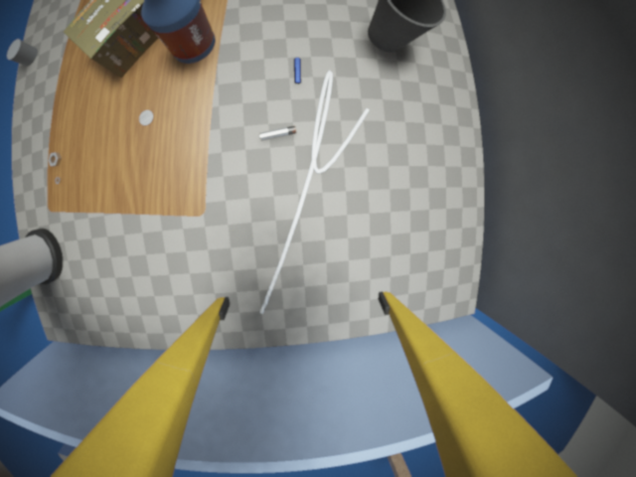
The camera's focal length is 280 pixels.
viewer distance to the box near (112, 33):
19.6 cm
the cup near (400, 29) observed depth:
25.0 cm
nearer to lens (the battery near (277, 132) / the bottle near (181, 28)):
the bottle
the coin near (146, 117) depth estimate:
29.3 cm
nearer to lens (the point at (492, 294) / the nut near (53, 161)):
the nut near (53, 161)
